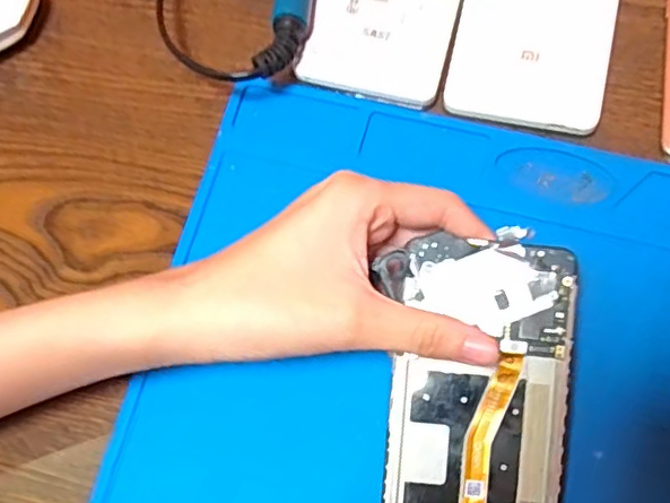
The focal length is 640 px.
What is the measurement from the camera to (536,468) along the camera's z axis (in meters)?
0.241

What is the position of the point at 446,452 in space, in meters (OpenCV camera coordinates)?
(0.046, 0.082, 0.248)

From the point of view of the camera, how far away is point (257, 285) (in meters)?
0.242

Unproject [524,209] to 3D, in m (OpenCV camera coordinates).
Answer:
(0.092, -0.019, 0.303)

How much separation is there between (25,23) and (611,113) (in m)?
0.293

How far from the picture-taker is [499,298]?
0.817 feet

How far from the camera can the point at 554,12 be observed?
32.8 cm

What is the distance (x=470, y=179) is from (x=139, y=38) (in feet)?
0.612

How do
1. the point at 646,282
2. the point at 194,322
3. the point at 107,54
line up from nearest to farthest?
1. the point at 194,322
2. the point at 646,282
3. the point at 107,54

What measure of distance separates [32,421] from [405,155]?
20.9 cm

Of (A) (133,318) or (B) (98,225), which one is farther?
(B) (98,225)

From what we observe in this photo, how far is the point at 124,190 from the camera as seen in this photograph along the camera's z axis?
335 mm

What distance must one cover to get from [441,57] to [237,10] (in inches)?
4.40

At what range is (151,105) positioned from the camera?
0.350 meters

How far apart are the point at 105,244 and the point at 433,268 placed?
0.528ft

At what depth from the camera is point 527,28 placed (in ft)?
1.070

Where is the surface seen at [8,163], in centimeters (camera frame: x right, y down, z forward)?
(-15.6, -3.9, 35.0)

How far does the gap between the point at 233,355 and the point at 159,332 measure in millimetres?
26

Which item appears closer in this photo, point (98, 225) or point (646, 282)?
point (646, 282)

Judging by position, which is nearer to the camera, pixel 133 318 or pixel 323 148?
pixel 133 318

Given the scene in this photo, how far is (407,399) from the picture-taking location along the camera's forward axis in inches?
9.96

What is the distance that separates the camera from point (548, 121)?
1.018 ft

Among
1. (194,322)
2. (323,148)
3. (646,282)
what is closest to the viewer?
(194,322)
